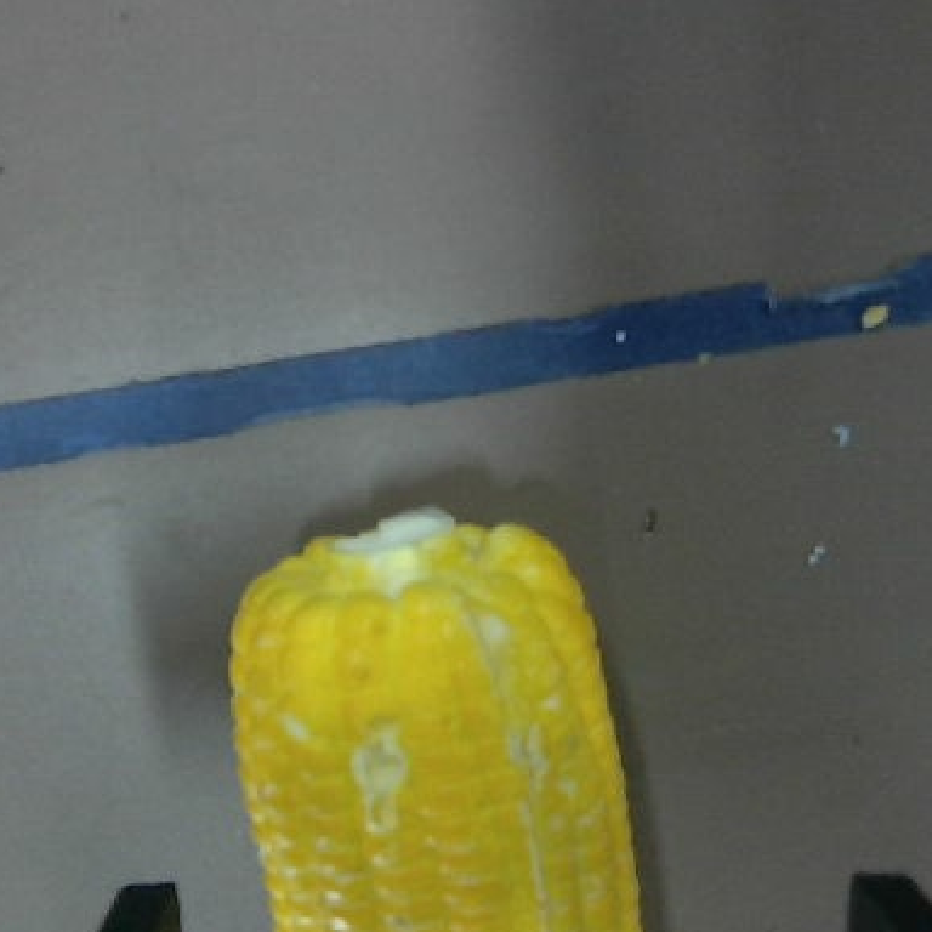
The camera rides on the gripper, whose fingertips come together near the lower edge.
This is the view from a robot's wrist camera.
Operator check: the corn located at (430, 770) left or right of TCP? Left
